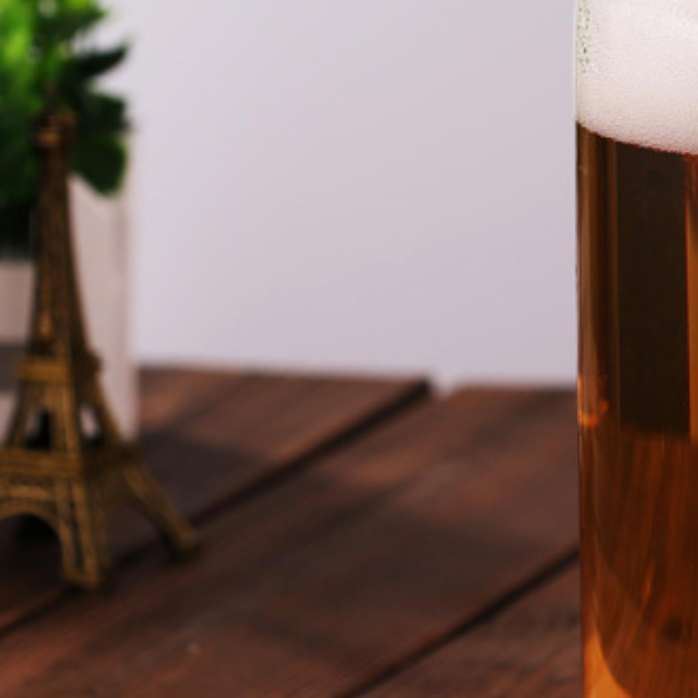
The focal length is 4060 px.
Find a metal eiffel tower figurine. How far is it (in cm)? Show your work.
Position in the image: (60, 413)
Edge pixels: (51, 113), (64, 578)
Span in pixels = √((64 − 51)² + (578 − 113)²) = 465 px
Physical span ≈ 11.0 cm
Distance = focal length × physical span ÷ span in pixels = 4060 × 11.0 ÷ 465 = 96.0 cm
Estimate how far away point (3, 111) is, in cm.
97.8
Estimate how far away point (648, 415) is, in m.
0.723
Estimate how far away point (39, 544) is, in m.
0.981
